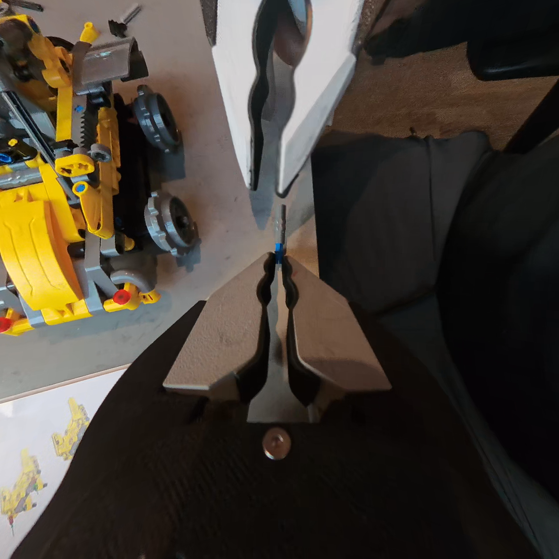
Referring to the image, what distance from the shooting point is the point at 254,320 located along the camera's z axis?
86 mm

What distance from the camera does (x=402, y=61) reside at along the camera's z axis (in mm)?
1057

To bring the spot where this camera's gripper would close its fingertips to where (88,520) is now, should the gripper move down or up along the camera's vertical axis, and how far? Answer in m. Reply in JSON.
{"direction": "down", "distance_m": 0.056}

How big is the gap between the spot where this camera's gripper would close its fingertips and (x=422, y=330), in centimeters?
18.2

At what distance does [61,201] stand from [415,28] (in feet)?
0.973

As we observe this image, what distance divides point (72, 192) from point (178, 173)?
79 mm

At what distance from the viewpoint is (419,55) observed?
1064 millimetres

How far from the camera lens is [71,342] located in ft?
0.490

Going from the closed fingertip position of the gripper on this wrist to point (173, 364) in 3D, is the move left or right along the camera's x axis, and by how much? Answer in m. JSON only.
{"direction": "left", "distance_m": 0.031}

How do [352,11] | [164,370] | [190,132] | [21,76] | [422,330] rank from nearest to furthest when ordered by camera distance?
[164,370] < [352,11] < [21,76] < [190,132] < [422,330]

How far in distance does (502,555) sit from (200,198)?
19.2cm

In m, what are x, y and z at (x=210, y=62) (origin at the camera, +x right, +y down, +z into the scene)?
(-0.059, -0.186, 0.201)

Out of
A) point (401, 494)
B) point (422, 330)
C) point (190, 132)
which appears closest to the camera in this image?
point (401, 494)

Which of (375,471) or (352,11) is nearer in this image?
(375,471)

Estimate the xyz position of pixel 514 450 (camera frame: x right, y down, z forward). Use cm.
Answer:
(19.5, 14.2, 19.5)

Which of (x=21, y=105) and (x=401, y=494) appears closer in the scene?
(x=401, y=494)

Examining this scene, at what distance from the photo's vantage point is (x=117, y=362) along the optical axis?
145 millimetres

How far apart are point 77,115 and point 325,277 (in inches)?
9.50

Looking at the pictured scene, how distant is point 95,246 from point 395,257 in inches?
10.13

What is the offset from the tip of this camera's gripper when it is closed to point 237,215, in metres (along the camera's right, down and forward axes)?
(-0.030, -0.030, 0.014)

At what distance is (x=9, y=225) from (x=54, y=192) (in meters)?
0.025

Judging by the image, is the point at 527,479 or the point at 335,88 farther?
the point at 527,479

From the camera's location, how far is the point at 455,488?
45 mm

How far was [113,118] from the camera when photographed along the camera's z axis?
0.147 m

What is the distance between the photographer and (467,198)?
250mm

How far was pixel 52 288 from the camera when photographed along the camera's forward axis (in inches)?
4.61

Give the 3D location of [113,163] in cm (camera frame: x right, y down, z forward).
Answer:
(-9.7, -6.8, 13.7)
